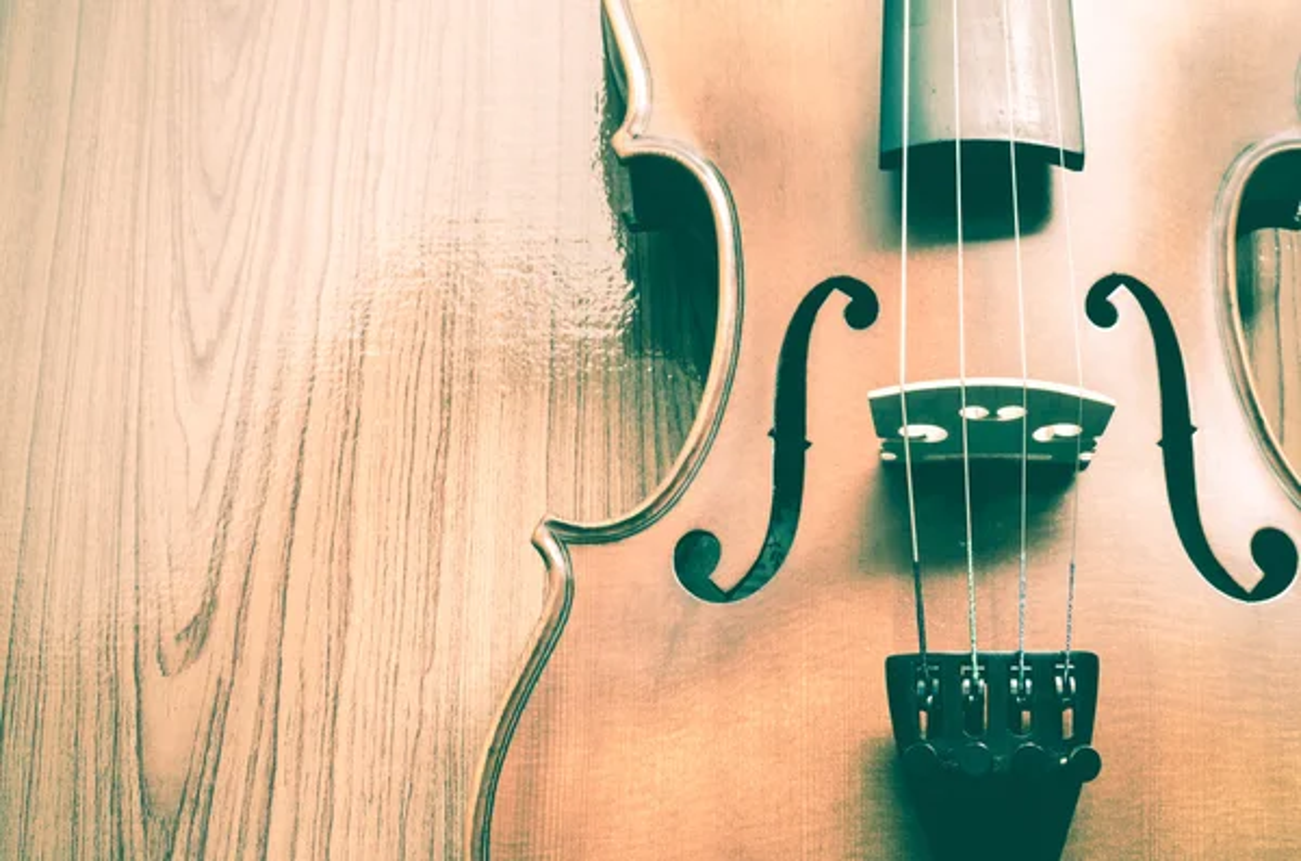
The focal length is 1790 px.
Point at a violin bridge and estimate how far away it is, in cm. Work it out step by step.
Pixel: (989, 421)
Edge pixels: (872, 419), (1109, 421)
Apparent span = sqrt((1109 - 872)^2 + (421 - 419)^2) = 237 px
True span: about 4.3 cm
Depth = focal length * true span / apparent span = 1790 * 4.3 / 237 = 32.5 cm
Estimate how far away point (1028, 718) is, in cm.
30.6
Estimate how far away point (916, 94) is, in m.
0.360
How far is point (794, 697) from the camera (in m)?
0.319
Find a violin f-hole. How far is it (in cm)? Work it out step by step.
Pixel: (783, 454)
Edge pixels: (714, 601), (848, 280)
Apparent span = sqrt((848 - 714)^2 + (601 - 280)^2) = 348 px
True span: about 6.6 cm
Depth = focal length * true span / apparent span = 1790 * 6.6 / 348 = 33.9 cm
